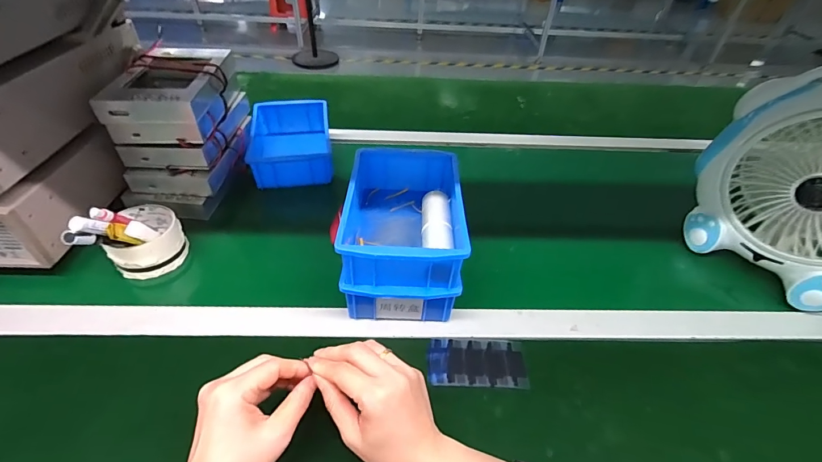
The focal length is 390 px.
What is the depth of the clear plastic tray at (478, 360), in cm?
43.6
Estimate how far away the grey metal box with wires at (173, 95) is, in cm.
57.8
